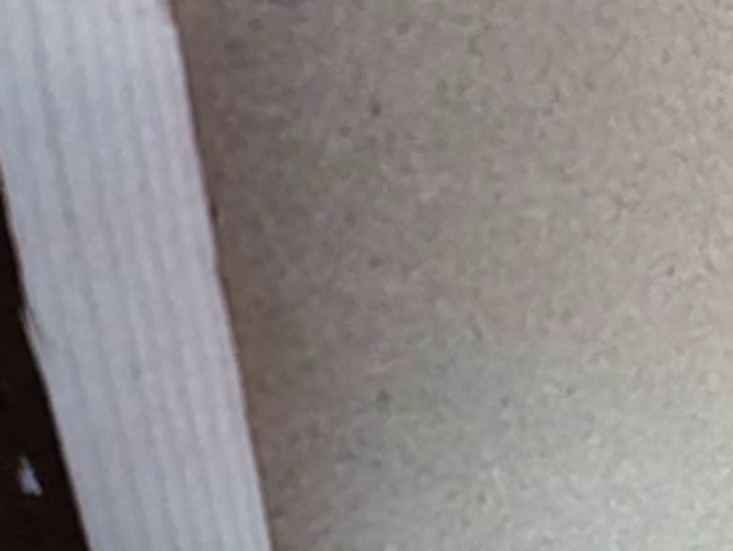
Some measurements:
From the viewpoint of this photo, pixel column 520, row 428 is 3.9 inches away.
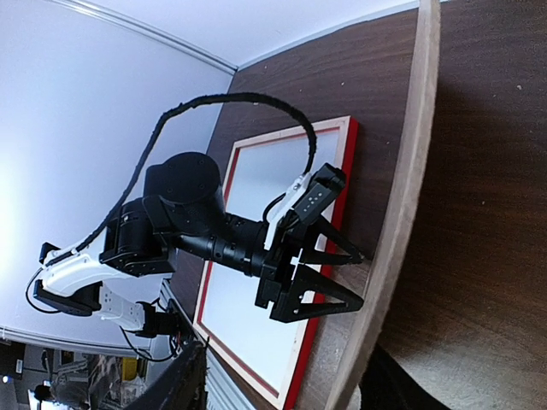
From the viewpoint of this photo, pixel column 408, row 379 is 2.5 inches away.
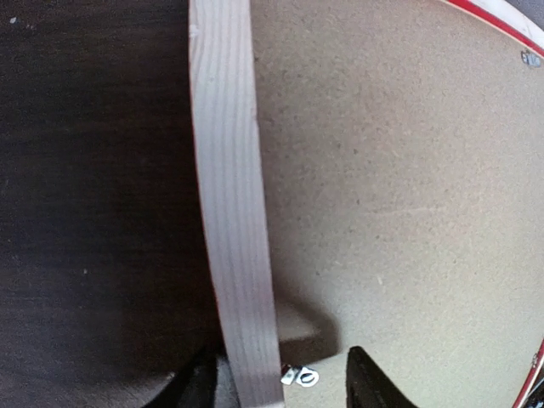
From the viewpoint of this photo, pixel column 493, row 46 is 4.2 inches away.
